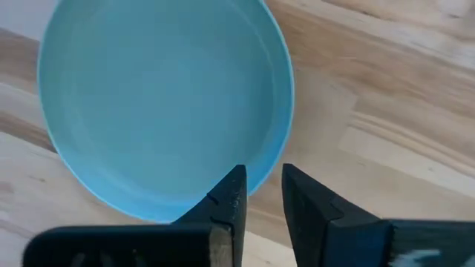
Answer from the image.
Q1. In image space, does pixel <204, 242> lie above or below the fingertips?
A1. Below

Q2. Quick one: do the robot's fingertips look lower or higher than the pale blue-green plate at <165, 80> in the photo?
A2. Lower

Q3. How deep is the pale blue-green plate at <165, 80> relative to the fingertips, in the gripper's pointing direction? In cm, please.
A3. 8.9 cm

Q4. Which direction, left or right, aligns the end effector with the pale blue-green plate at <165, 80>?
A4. Left

